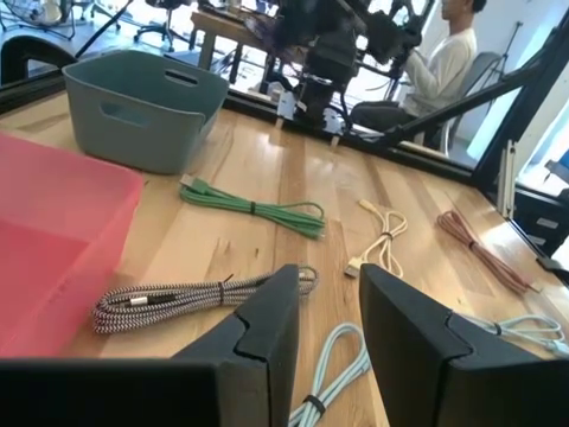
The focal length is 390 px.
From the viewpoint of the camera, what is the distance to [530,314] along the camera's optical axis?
402 mm

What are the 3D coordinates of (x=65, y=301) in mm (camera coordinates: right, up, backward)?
(-109, -44, -194)

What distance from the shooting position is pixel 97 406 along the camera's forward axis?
3.7cm

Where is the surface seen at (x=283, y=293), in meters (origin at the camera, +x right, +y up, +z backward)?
(0.000, -0.018, -0.085)

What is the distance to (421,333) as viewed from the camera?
0.07 m

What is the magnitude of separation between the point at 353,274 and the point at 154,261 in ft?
0.60

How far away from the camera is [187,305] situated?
267mm

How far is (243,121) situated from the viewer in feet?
2.18

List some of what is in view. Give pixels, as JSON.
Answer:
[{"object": "grey braided cable", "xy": [193, 300]}]

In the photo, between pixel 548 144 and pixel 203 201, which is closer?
pixel 203 201

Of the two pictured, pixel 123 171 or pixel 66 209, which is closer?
pixel 123 171

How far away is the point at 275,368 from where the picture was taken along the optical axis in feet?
0.21

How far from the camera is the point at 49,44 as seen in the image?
55.0cm

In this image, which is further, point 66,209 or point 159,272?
point 159,272

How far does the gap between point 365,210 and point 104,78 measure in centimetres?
36.1

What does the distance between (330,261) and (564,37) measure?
0.58 m

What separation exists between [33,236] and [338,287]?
0.25 m

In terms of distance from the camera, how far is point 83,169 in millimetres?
262
